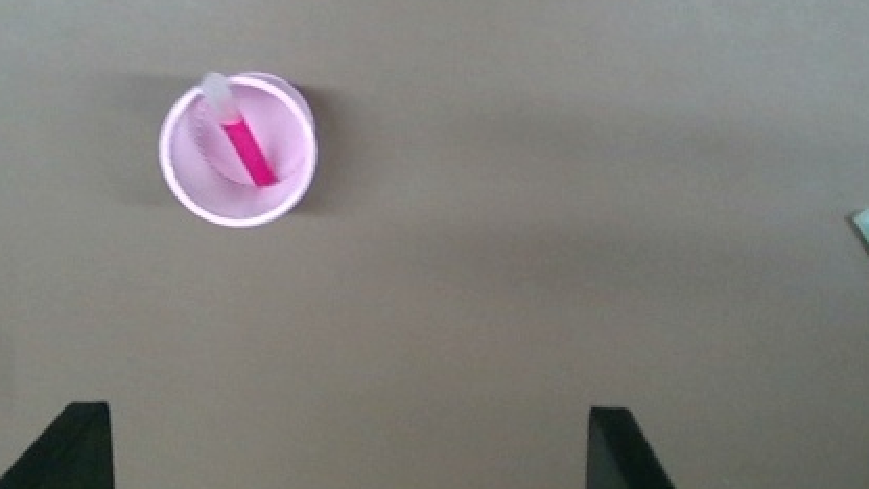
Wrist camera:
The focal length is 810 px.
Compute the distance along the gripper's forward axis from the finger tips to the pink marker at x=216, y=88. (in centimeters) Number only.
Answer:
30.4
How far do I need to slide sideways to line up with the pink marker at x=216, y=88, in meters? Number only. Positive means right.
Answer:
-0.095
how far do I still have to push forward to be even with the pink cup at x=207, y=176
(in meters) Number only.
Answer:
0.383
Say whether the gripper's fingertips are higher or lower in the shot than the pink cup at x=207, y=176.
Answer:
lower
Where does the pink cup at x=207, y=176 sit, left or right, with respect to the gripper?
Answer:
left
